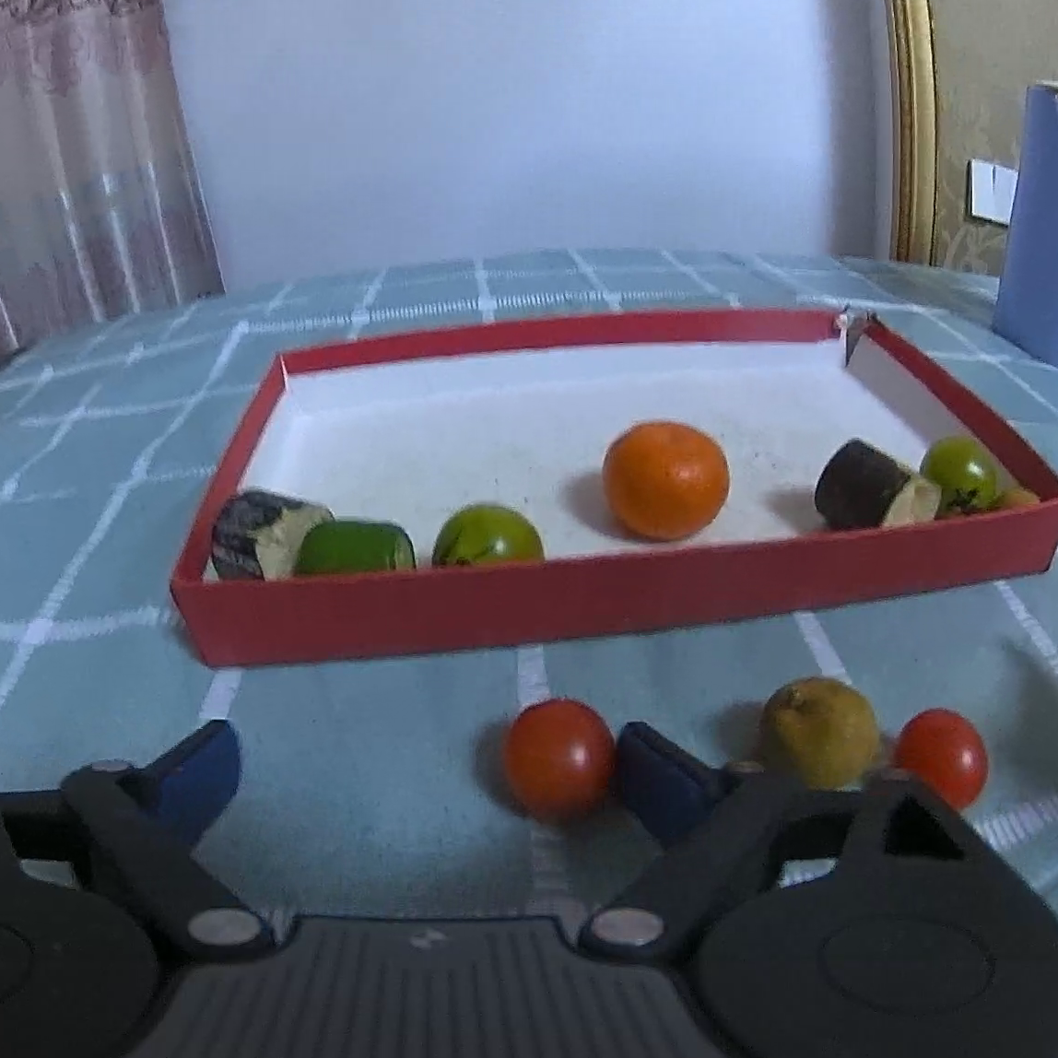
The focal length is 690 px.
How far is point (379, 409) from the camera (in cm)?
33.3
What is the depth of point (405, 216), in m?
1.074
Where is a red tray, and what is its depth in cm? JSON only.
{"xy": [766, 365], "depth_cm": 32.6}
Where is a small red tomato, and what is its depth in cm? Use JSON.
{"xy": [940, 744], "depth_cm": 12.4}
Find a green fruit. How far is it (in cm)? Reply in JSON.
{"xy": [474, 535], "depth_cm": 19.0}
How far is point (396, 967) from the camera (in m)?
0.056
